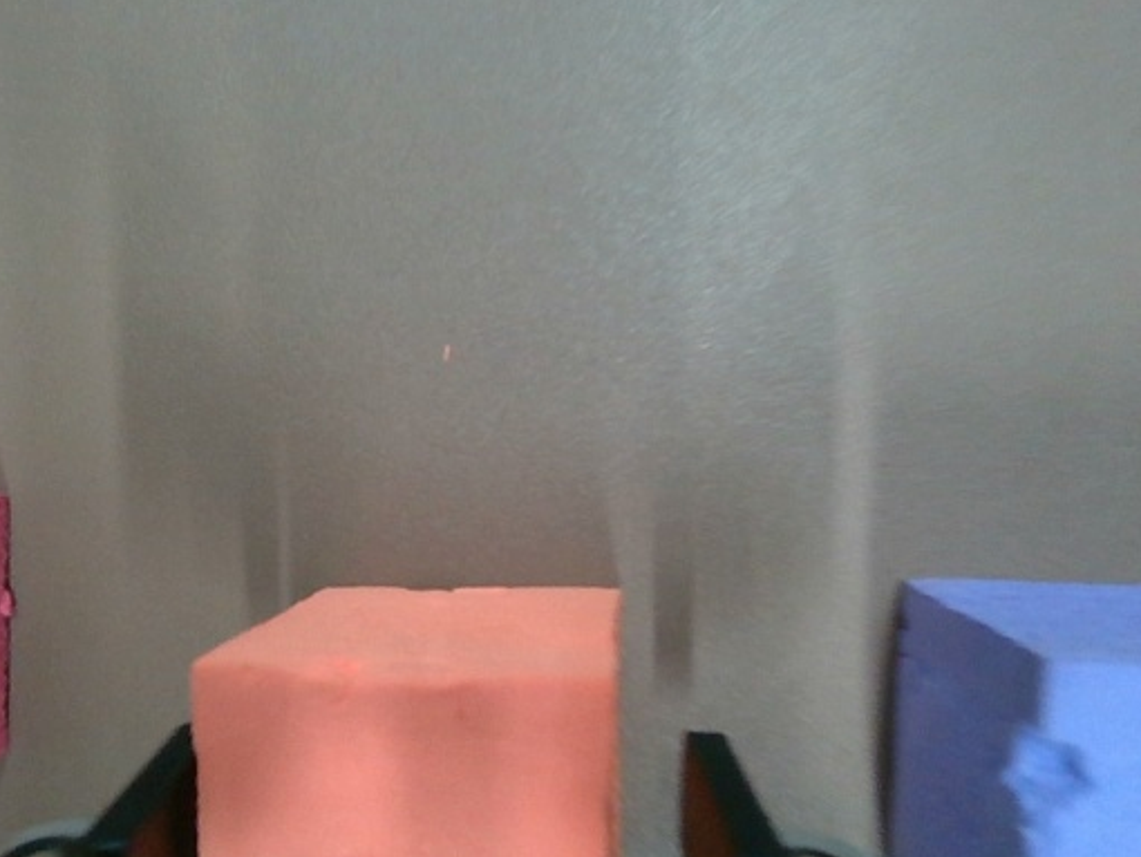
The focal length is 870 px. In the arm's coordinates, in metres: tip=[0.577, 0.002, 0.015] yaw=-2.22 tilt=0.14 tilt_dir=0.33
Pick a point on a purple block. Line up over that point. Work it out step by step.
Purple block: at (1054, 732)
Where the gripper would land: (453, 789)
Gap right in the image ~ 0.088 m
Gap up in the image ~ 0.025 m
Image right, in the arm's axes = (cos(yaw), sin(yaw)) = (cos(-2.22), sin(-2.22)) = (-0.605, -0.797)
Image up, in the arm's axes = (-sin(yaw), cos(yaw)) = (0.797, -0.605)
Move = gap right * image right + gap up * image up = 0.088 * (-0.605, -0.797) + 0.025 * (0.797, -0.605) = (-0.033, -0.085) m
Target = tip + move = (0.577, 0.002) + (-0.033, -0.085) = (0.544, -0.083) m
Length of the move = sqrt((-0.033)**2 + (-0.085)**2) = 0.091 m
Lined up to begin with (within 0.02 m)? 0.091 >= 0.02, so no
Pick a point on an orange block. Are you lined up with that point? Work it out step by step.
Orange block: at (403, 744)
Where the gripper would land: (453, 789)
Gap right in the image ~ -0.001 m
Gap up in the image ~ 0.022 m
Image right, in the arm's axes = (cos(yaw), sin(yaw)) = (cos(-2.22), sin(-2.22)) = (-0.605, -0.797)
Image up, in the arm's axes = (-sin(yaw), cos(yaw)) = (0.797, -0.605)
Move = gap right * image right + gap up * image up = -0.001 * (-0.605, -0.797) + 0.022 * (0.797, -0.605) = (0.018, -0.013) m
Target = tip + move = (0.577, 0.002) + (0.018, -0.013) = (0.595, -0.011) m
Length of the move = sqrt(0.018**2 + (-0.013)**2) = 0.022 m
Lined up (within 0.02 m)? 0.022 >= 0.02, so no
